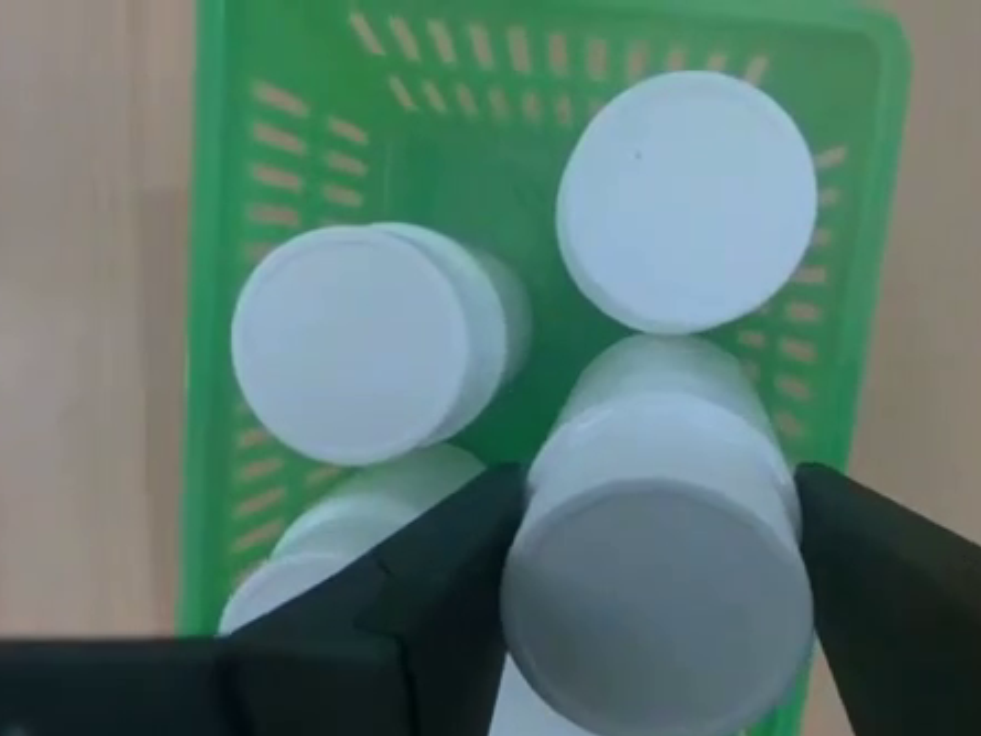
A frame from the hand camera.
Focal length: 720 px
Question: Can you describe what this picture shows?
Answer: A view from above shows dark gripper fingers around a white, round-topped container, with more like it in a green plastic basket on a light wood-coloured surface.

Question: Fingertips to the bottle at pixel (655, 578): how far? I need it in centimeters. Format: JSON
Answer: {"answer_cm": 2.8}

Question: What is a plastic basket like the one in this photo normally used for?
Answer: It is normally used for holding, storing or carrying small items.

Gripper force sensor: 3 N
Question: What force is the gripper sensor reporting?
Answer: 3 N

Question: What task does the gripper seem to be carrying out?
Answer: It seems to be picking up a white container from a basket or placing it there.

